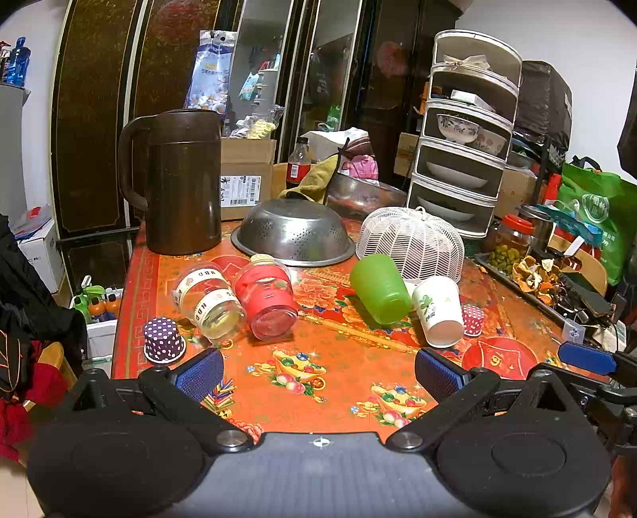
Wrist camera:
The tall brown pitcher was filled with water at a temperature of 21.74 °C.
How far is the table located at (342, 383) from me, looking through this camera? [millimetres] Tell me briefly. It's about 293 millimetres away.
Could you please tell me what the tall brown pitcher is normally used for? Holding and pouring drinks
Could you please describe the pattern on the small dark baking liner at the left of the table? It is covered in small white polka dots.
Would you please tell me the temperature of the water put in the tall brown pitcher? 21.74 °C
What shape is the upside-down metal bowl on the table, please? It is a rounded dome with a flat rim around it.
